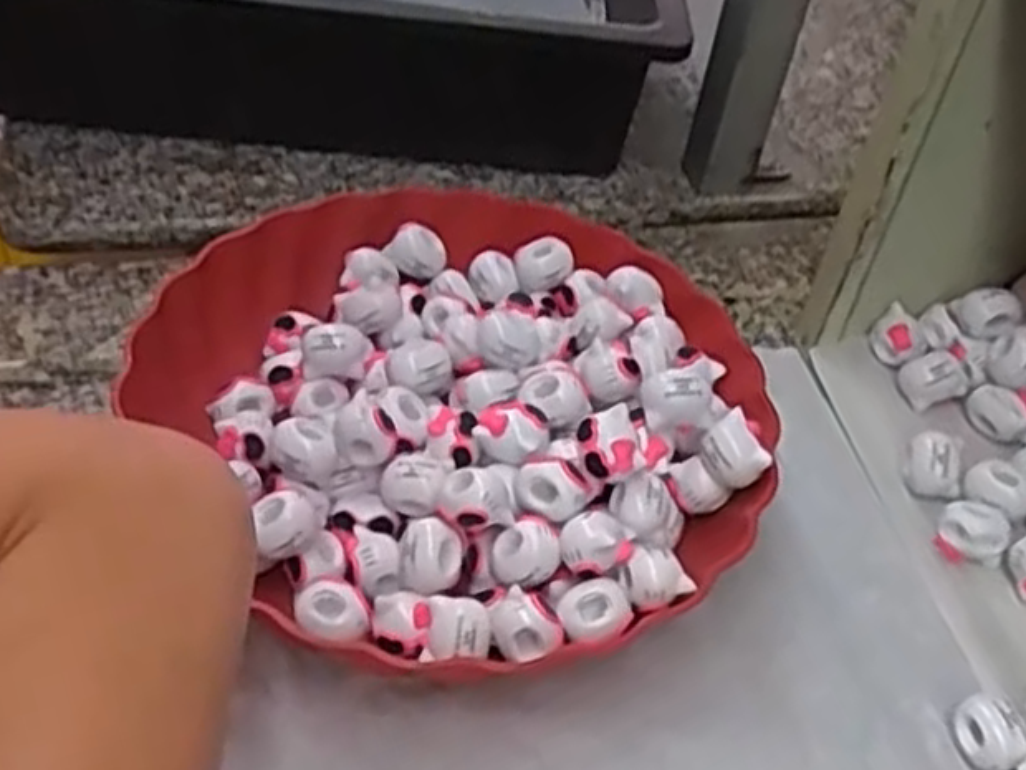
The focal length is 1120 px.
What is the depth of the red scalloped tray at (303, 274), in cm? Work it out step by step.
Opposite edges: (115, 407), (777, 411)
Actual size ≈ 26.4 cm
Size in pixels = √((777 - 115)² + (411 - 407)²) = 662 px
Depth = focal length × actual size / size in pixels = 1120 × 26.4 / 662 = 44.7 cm
